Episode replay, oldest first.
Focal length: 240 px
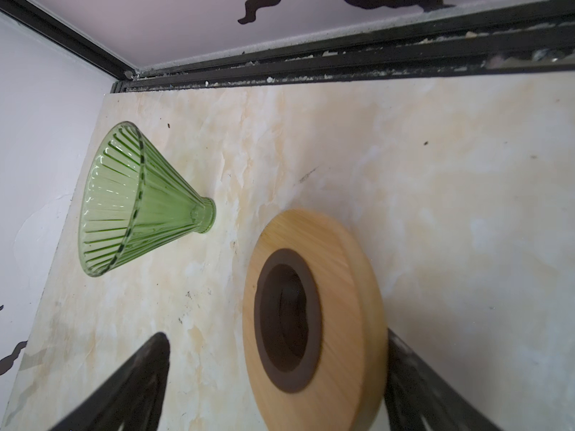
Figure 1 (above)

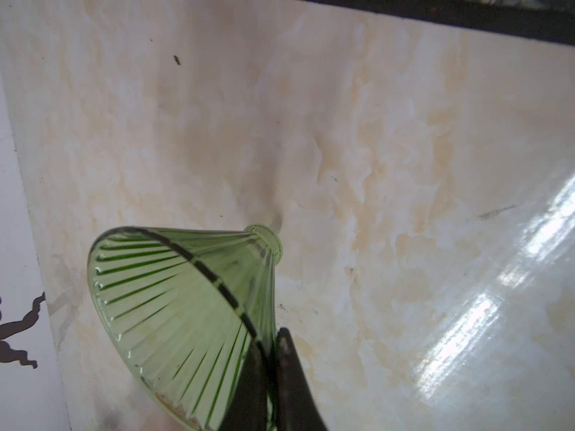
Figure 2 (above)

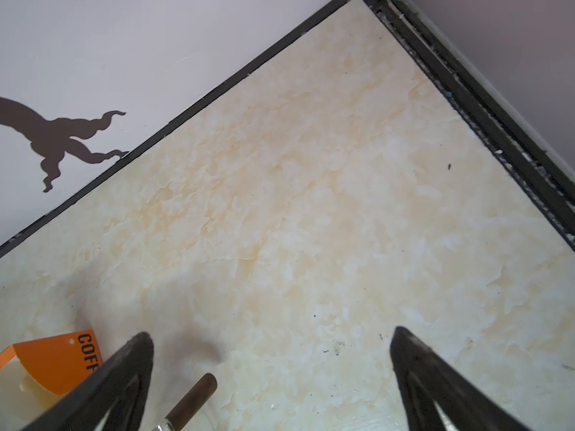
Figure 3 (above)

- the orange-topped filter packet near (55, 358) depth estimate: 13.0 inches
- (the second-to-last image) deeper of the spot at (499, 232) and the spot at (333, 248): The spot at (333, 248)
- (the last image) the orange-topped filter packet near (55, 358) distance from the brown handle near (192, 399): 9.1 inches
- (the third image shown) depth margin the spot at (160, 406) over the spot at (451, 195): 2.1 inches
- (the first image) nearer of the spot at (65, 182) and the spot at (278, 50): The spot at (278, 50)
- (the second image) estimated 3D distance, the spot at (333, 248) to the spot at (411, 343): 2.8 inches
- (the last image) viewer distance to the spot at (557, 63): 10.1 inches
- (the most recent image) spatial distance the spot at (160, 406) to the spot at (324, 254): 12.4 inches
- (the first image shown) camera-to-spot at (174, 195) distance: 6.2 inches
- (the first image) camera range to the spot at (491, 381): 4.1 inches
